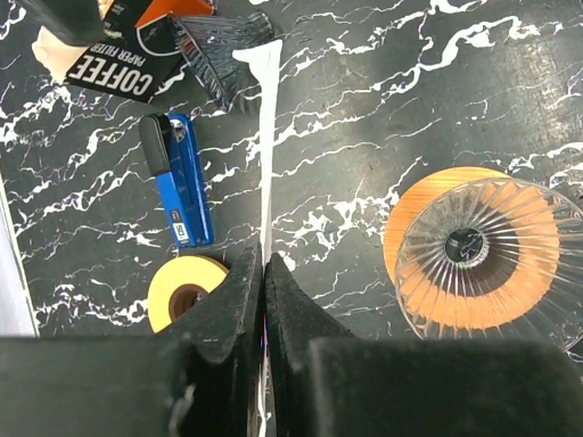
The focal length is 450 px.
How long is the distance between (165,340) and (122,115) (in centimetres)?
55.3

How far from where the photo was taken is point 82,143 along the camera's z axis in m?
0.557

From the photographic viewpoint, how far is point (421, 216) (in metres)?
0.283

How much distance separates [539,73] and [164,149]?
0.354 metres

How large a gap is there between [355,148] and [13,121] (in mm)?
480

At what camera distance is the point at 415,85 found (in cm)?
42.1

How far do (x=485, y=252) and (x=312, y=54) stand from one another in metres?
0.273

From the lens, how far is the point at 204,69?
48.2cm

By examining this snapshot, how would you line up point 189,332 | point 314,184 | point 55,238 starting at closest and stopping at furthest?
point 189,332
point 314,184
point 55,238

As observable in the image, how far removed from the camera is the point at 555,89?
384 millimetres

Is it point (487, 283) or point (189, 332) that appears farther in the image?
point (487, 283)

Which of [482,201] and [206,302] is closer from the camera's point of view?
[206,302]

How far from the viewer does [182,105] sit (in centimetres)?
50.4

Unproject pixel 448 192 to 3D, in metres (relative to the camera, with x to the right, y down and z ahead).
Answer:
(0.095, -0.016, 0.275)

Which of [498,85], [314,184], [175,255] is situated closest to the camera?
[498,85]

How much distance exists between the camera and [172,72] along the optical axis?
0.507 m

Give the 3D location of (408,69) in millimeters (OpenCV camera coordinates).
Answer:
(110, -140, 422)

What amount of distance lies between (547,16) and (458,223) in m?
0.233

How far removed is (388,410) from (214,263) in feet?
1.483

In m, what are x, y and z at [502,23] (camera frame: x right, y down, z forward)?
(0.185, -0.172, 0.393)

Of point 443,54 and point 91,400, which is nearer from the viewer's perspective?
point 91,400

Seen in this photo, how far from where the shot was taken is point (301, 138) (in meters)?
0.460

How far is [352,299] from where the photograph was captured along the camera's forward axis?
1.485 feet
